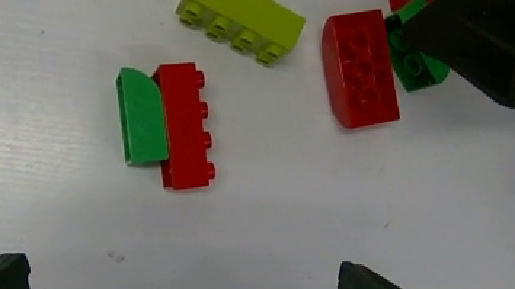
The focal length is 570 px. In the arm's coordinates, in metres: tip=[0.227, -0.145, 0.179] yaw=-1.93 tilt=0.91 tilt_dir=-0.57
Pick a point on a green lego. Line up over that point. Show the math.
Green lego: pixel (265, 29)
Spot straight below the gripper: (115, 238)
Offset right in the picture ≈ 0.073 m
Offset up in the picture ≈ 0.109 m
Picture right, in the arm's axes = (cos(yaw), sin(yaw)) = (cos(-1.93), sin(-1.93)) = (-0.352, -0.936)
Picture up, in the arm's axes = (-sin(yaw), cos(yaw)) = (0.936, -0.352)
Move = offset right × picture right + offset up × picture up = 0.073 × (-0.352, -0.936) + 0.109 × (0.936, -0.352) = (0.076, -0.107) m
Target = tip + move = (0.227, -0.145) + (0.076, -0.107) = (0.303, -0.252) m
Length of the move = √(0.076² + (-0.107)²) = 0.131 m
Lined up before the move (within 0.02 m)? 0.131 ≥ 0.02, so no
